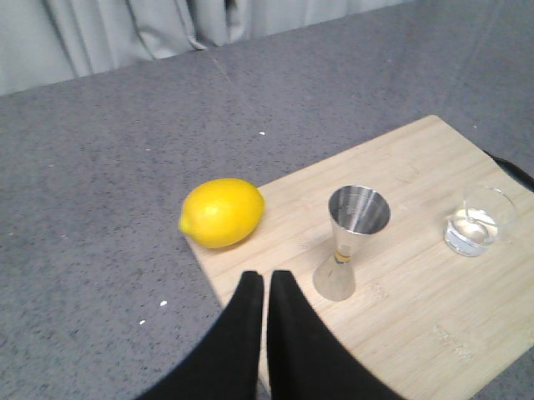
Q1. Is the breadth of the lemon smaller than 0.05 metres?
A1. no

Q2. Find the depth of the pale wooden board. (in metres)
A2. 0.375

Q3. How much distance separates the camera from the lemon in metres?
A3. 0.375

